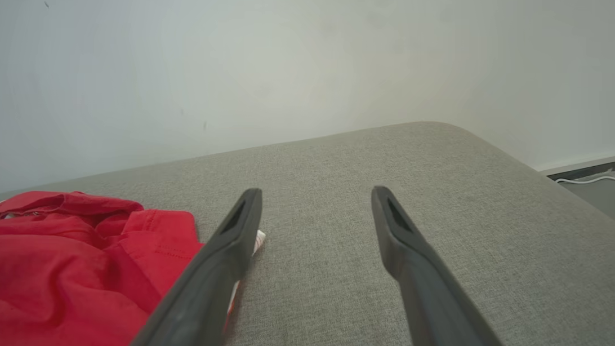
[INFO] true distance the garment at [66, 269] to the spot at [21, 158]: 537 mm
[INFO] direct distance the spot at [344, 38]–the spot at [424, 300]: 515 mm
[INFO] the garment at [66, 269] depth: 191 mm
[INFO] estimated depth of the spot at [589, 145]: 652 mm
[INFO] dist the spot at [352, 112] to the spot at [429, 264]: 521 mm
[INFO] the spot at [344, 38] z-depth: 498 mm
